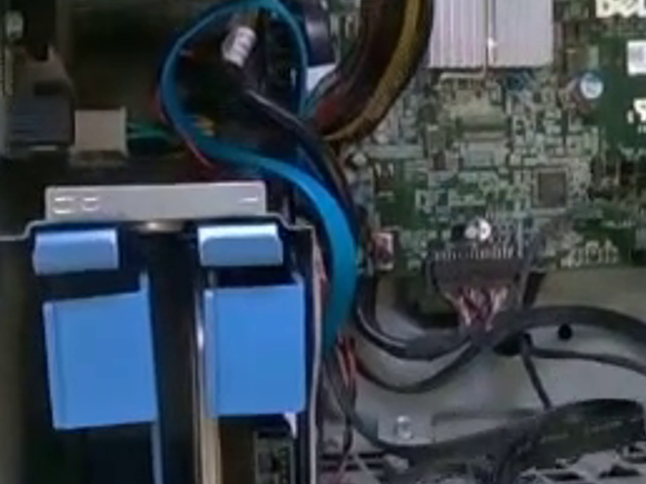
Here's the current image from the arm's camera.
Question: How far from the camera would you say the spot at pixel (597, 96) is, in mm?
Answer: I'd say 345 mm.

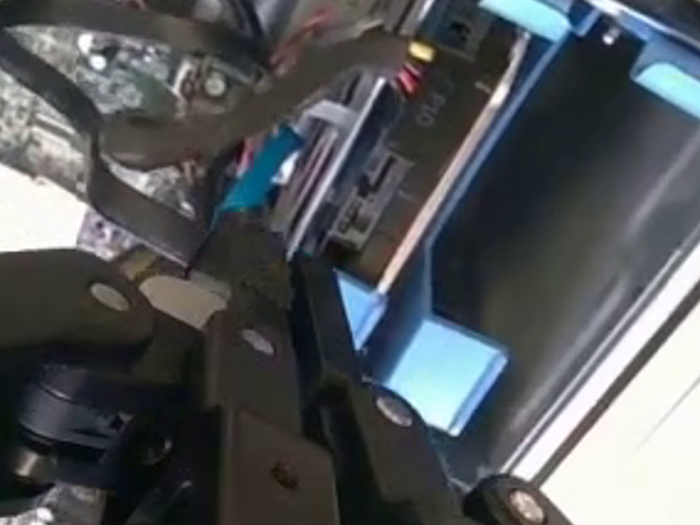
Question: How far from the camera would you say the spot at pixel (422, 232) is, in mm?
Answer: I'd say 222 mm.

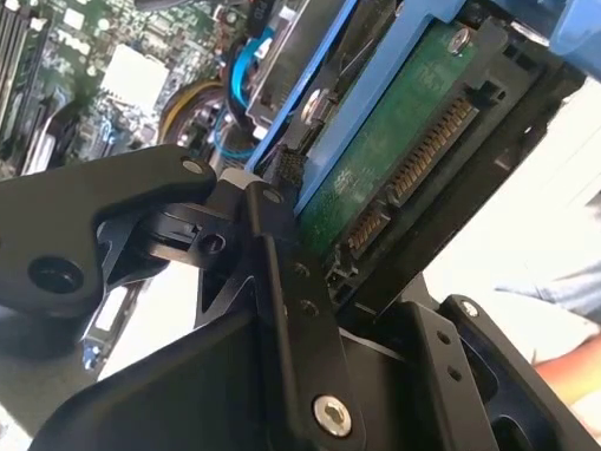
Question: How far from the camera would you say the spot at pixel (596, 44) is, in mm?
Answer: I'd say 71 mm.

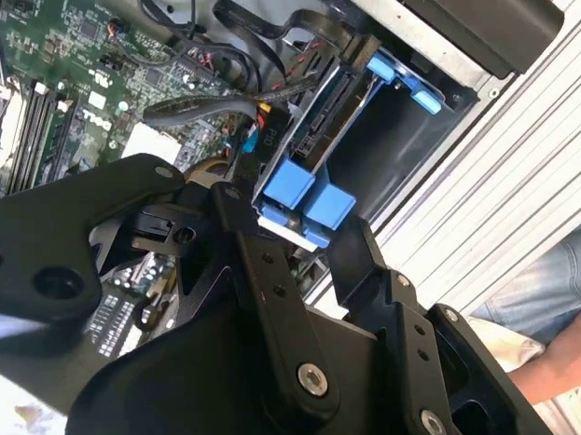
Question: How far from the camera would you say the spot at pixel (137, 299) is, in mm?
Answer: I'd say 439 mm.

